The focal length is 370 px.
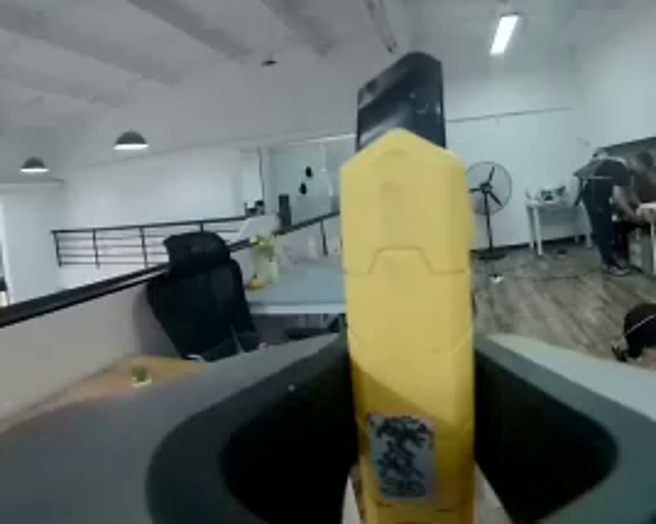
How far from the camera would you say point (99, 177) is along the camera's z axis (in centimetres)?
725.6

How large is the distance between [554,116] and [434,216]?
6.17m

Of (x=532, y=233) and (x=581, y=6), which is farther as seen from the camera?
(x=532, y=233)

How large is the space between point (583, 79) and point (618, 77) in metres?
1.05

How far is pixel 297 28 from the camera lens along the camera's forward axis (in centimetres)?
447.5

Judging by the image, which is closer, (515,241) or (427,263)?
(427,263)

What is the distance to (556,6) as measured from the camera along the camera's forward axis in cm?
318.9

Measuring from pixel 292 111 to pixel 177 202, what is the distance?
2727 mm

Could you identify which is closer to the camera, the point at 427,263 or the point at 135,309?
the point at 427,263

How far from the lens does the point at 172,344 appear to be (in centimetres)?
169.2

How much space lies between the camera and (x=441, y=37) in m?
4.88

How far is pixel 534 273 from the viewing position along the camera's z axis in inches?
165.05

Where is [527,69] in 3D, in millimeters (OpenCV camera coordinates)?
(3095, -2967, 4690)

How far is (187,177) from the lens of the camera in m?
6.69

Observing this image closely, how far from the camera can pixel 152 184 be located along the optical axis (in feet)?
22.66

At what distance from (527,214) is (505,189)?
539 millimetres

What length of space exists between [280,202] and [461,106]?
3.48 m

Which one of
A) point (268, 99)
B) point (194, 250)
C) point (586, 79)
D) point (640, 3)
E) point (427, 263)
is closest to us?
point (427, 263)

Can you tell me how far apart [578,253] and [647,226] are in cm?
142.5

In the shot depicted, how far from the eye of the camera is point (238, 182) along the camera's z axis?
642.7cm

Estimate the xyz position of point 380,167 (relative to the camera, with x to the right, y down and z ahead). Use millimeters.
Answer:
(14, -26, 98)

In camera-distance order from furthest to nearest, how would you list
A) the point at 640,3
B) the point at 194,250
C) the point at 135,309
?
the point at 640,3 → the point at 194,250 → the point at 135,309

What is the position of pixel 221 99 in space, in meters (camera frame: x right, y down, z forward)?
(-2.009, -2.800, 6.265)
